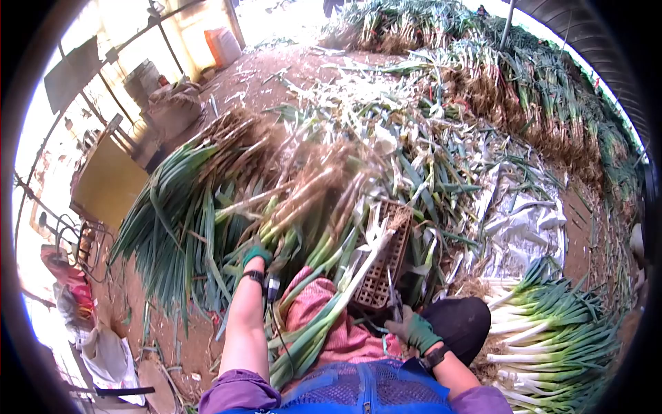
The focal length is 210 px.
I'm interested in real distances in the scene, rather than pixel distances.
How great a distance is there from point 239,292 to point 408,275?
2.151 ft

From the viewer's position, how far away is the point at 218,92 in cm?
167.6

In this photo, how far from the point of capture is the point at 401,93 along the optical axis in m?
1.28

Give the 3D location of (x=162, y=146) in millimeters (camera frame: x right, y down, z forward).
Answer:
(-1602, -617, 1409)

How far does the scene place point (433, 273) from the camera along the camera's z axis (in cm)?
84.7

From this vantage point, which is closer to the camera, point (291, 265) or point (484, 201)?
point (291, 265)

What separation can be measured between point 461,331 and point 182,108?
85.29 inches

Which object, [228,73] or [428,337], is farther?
[228,73]

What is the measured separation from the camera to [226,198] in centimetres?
74.7

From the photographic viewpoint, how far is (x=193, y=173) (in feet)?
2.27

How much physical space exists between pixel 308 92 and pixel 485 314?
5.415 ft

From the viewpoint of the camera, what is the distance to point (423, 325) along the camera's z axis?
1.462 ft

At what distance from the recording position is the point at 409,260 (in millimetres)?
867

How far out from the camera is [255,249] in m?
0.57

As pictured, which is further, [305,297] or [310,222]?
[310,222]

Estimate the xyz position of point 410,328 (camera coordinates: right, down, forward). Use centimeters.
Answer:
(18.2, 28.1, 43.6)

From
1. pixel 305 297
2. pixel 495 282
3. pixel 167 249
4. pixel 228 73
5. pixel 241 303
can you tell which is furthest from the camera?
pixel 228 73

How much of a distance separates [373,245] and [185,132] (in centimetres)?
183.7

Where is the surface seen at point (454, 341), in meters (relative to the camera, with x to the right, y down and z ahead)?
(0.285, 0.310, 0.381)

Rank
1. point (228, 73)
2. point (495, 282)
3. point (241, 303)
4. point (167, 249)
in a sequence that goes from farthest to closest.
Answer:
point (228, 73) > point (495, 282) > point (167, 249) > point (241, 303)

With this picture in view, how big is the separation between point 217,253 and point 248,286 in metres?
0.40

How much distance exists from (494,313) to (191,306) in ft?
4.21

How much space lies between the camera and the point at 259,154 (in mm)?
885
